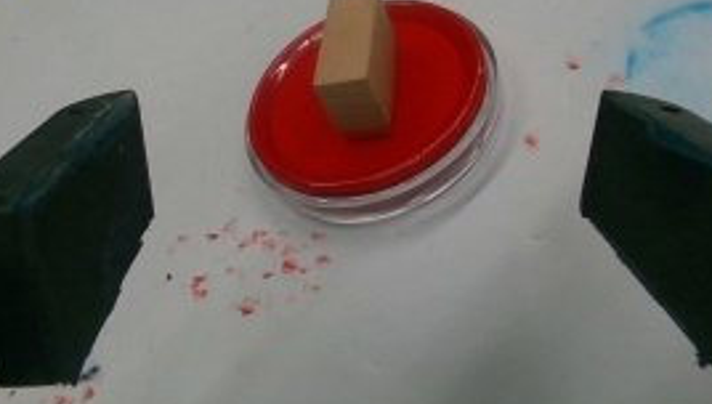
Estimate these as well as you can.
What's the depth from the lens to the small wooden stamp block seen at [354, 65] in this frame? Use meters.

Estimated at 0.146 m.

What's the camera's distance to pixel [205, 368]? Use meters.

It's 0.159 m away.

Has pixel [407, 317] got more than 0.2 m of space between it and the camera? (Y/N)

N

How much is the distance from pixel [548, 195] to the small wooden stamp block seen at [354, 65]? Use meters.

Roughly 0.060 m in a straight line.

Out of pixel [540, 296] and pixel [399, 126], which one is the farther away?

Pixel [399, 126].

